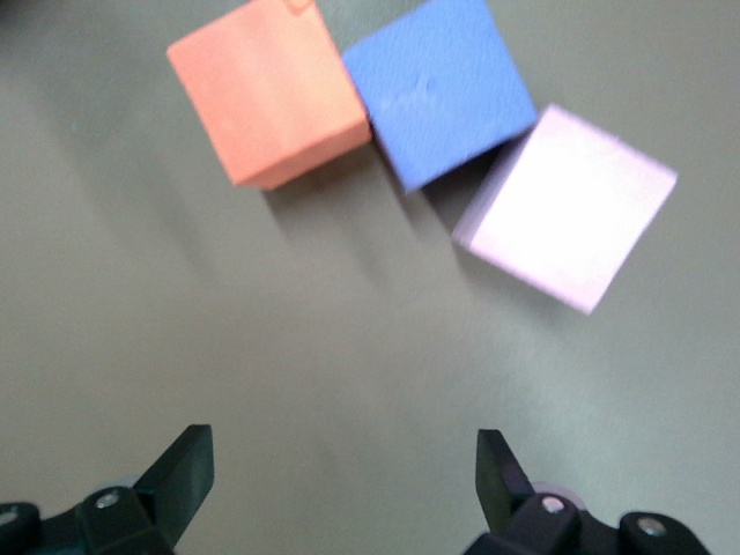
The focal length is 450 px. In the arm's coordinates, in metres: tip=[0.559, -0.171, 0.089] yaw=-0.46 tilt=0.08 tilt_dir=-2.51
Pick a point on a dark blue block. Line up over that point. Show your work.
Dark blue block: pixel (437, 81)
Where the gripper would land: (362, 363)
Error right in the image ≈ 0.036 m
Error up in the image ≈ 0.137 m
Image right, in the arm's axes = (cos(yaw), sin(yaw)) = (cos(-0.46), sin(-0.46)) = (0.896, -0.444)
Image up, in the arm's axes = (-sin(yaw), cos(yaw)) = (0.444, 0.896)
Move = error right × image right + error up × image up = 0.036 × (0.896, -0.444) + 0.137 × (0.444, 0.896) = (0.093, 0.107) m
Target = tip + move = (0.559, -0.171) + (0.093, 0.107) = (0.652, -0.064) m
Distance to move = √(0.093² + 0.107²) = 0.142 m
Lined up before moving (within 0.02 m)? 0.142 ≥ 0.02, so no
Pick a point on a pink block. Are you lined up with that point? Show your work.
Pink block: pixel (559, 214)
Where the gripper would land: (362, 363)
Error right in the image ≈ 0.085 m
Error up in the image ≈ 0.085 m
Image right, in the arm's axes = (cos(yaw), sin(yaw)) = (cos(-0.46), sin(-0.46)) = (0.896, -0.444)
Image up, in the arm's axes = (-sin(yaw), cos(yaw)) = (0.444, 0.896)
Move = error right × image right + error up × image up = 0.085 × (0.896, -0.444) + 0.085 × (0.444, 0.896) = (0.114, 0.038) m
Target = tip + move = (0.559, -0.171) + (0.114, 0.038) = (0.673, -0.133) m
Distance to move = √(0.114² + 0.038²) = 0.120 m
Lined up (within 0.02 m)? 0.120 ≥ 0.02, so no
